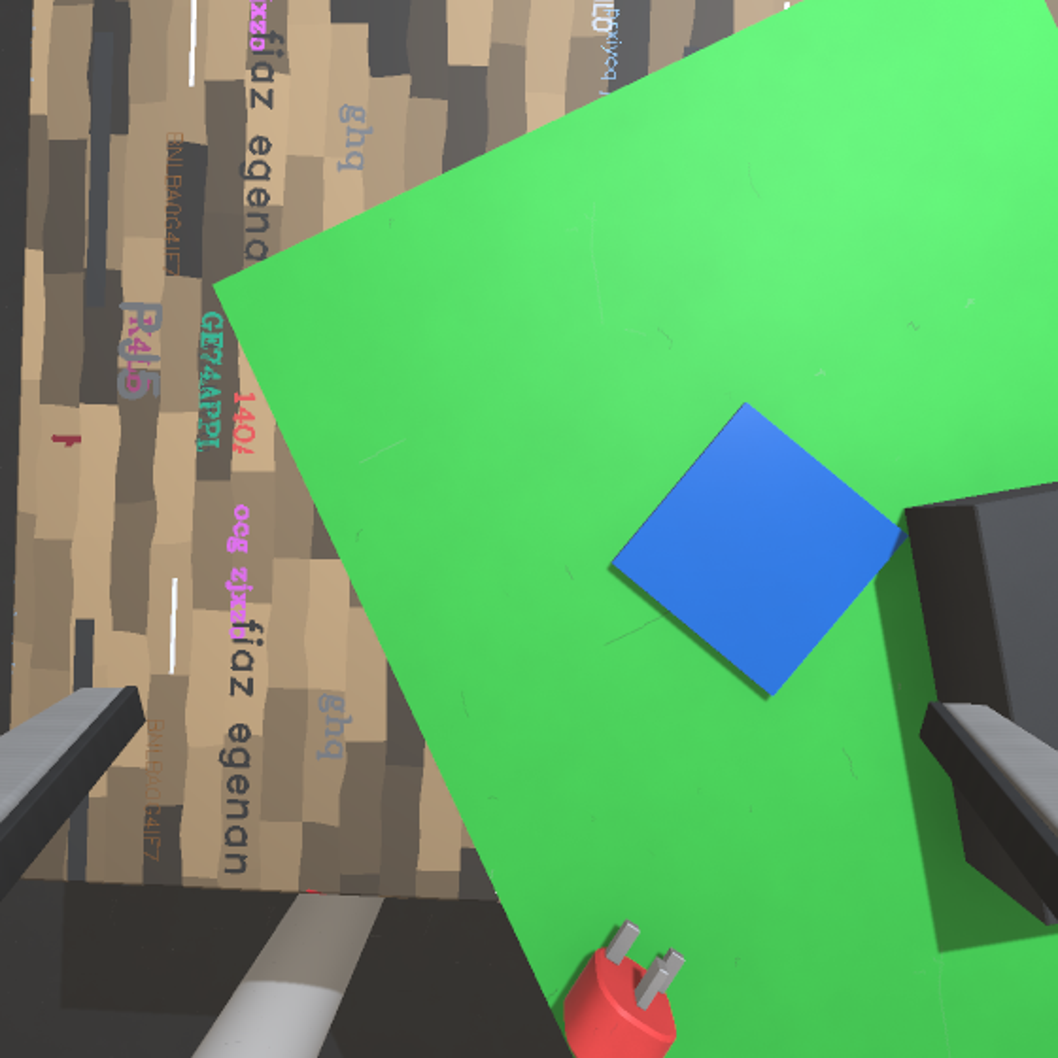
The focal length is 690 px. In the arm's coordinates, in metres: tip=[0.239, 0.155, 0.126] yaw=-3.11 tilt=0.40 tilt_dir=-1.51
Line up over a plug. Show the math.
Plug: at (622, 1004)
Spot straight below the gripper: (538, 576)
Gap right in the image ≈ 0.035 m
Gap up in the image ≈ -0.160 m
Image right, in the arm's axes = (cos(yaw), sin(yaw)) = (cos(-3.11), sin(-3.11)) = (-1.000, -0.032)
Image up, in the arm's axes = (-sin(yaw), cos(yaw)) = (0.032, -1.000)
Move = gap right × image right + gap up × image up = 0.035 × (-1.000, -0.032) + (-0.160) × (0.032, -1.000) = (-0.040, 0.159) m
New position = tip + move = (0.239, 0.155) + (-0.040, 0.159) = (0.199, 0.314) m
Distance to move = √((-0.040)² + 0.159²) = 0.164 m
Lined up already (within 0.02 m)? 0.164 ≥ 0.02, so no
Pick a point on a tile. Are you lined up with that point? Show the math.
Tile: at (760, 548)
Spot straight below the gripper: (538, 576)
Gap right in the image ≈ 0.093 m
Gap up in the image ≈ 0.014 m
Image right, in the arm's axes = (cos(yaw), sin(yaw)) = (cos(-3.11), sin(-3.11)) = (-1.000, -0.032)
Image up, in the arm's axes = (-sin(yaw), cos(yaw)) = (0.032, -1.000)
Move = gap right × image right + gap up × image up = 0.093 × (-1.000, -0.032) + 0.014 × (0.032, -1.000) = (-0.093, -0.017) m
New position = tip + move = (0.239, 0.155) + (-0.093, -0.017) = (0.146, 0.138) m
Distance to move = √((-0.093)² + (-0.017)²) = 0.095 m
Lined up (within 0.02 m)? 0.095 ≥ 0.02, so no
